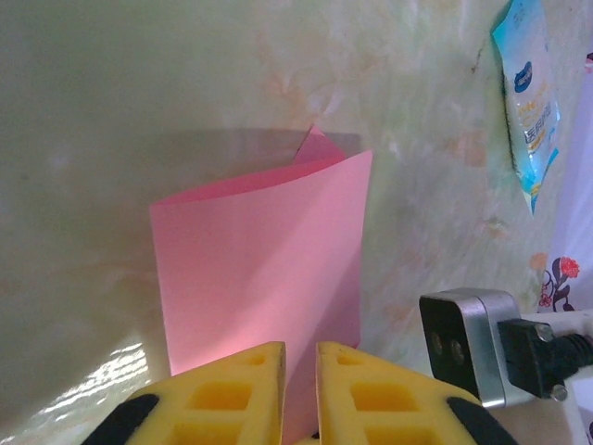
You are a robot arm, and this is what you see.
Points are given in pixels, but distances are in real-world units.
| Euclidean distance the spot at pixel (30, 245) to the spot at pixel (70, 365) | 31 mm |
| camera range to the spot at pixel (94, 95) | 80 mm |
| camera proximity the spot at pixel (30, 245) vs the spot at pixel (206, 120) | the spot at pixel (30, 245) |
